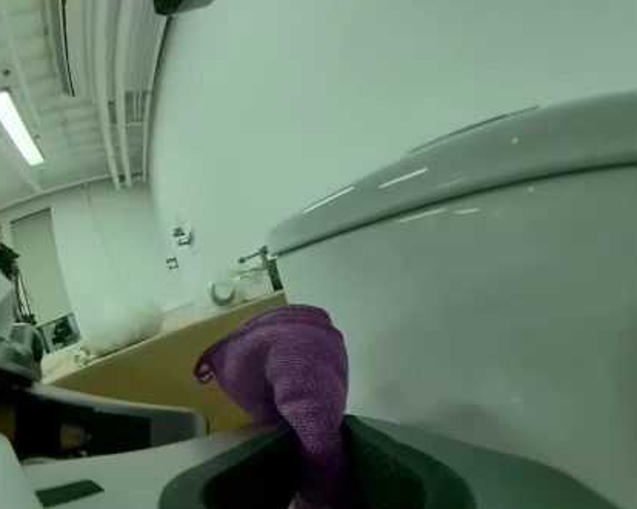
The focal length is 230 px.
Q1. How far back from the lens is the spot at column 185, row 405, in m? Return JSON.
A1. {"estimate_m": 0.225}

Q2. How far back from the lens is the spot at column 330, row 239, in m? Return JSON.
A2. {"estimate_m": 0.151}

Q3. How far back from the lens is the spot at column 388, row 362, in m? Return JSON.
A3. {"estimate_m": 0.131}

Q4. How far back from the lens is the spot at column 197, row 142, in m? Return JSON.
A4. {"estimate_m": 1.037}

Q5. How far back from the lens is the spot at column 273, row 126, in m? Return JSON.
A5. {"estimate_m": 0.548}

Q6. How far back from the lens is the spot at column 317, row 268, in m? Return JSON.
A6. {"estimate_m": 0.168}

